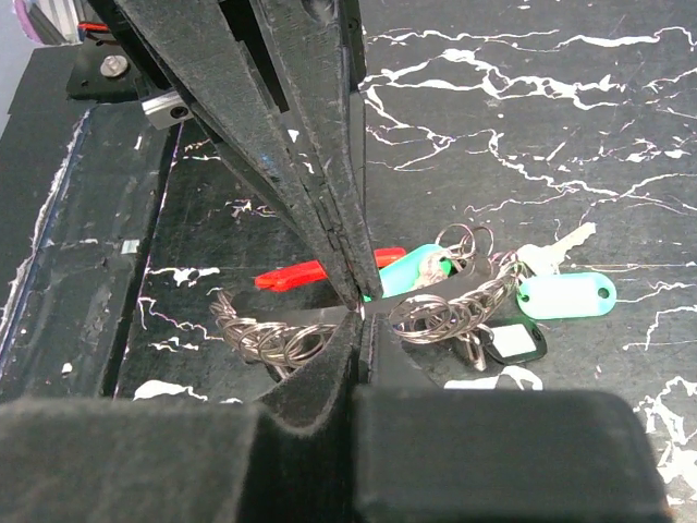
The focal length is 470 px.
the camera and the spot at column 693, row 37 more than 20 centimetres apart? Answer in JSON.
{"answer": true}

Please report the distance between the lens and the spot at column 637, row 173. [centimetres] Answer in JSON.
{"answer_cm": 25}

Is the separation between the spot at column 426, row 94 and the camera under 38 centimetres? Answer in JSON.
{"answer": true}

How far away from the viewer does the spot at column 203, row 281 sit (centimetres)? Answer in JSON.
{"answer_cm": 27}

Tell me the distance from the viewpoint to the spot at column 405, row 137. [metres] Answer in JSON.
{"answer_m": 0.29}

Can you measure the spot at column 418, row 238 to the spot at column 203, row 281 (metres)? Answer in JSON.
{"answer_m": 0.12}

